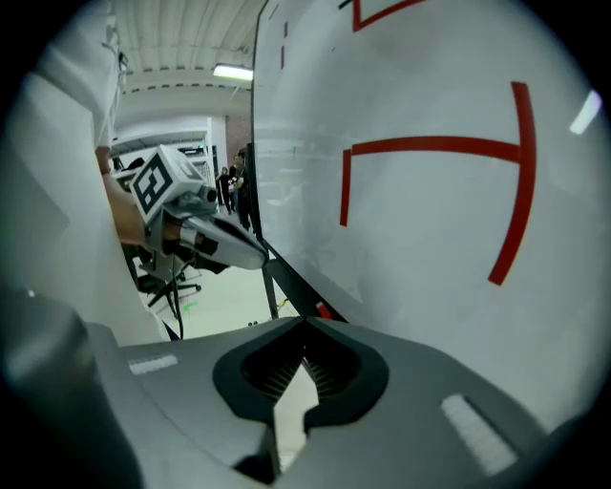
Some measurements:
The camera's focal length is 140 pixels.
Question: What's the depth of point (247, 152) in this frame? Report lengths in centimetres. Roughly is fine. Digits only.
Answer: 39

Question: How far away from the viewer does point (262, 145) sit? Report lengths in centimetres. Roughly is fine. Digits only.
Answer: 32

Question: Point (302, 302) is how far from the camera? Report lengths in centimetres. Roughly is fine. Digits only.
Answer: 24

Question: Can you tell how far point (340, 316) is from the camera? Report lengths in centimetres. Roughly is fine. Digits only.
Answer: 20

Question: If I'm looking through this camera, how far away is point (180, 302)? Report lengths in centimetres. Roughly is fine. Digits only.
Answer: 101

